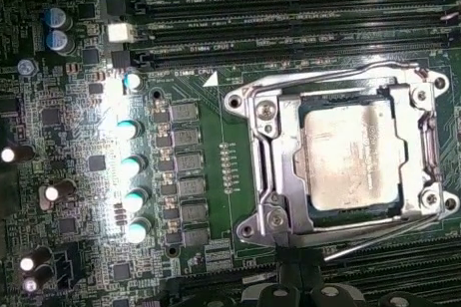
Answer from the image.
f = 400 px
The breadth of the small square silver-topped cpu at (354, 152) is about 1.8 inches.
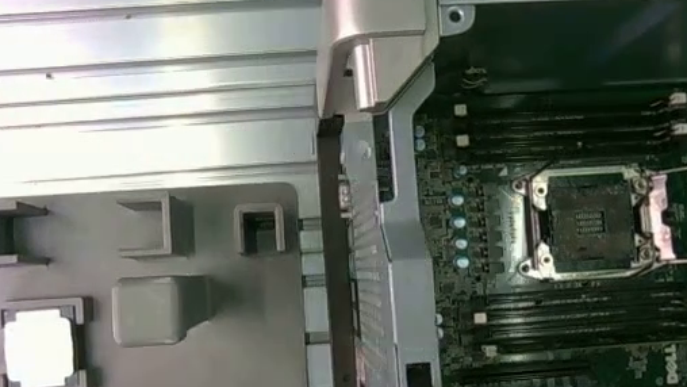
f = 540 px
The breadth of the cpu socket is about 3.3 inches.
